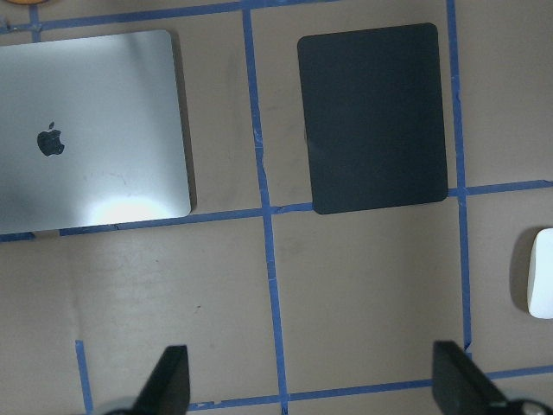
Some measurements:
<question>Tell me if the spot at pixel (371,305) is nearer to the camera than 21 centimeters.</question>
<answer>No</answer>
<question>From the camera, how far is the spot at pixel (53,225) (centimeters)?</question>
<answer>About 47.8 centimeters</answer>
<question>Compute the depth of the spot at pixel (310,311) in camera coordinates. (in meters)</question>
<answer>About 0.502 meters</answer>
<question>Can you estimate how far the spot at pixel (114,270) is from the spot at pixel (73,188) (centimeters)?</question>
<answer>About 10.8 centimeters</answer>
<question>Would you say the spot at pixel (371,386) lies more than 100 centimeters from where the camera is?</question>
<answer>No</answer>
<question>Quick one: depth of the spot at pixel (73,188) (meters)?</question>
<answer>About 0.474 meters</answer>
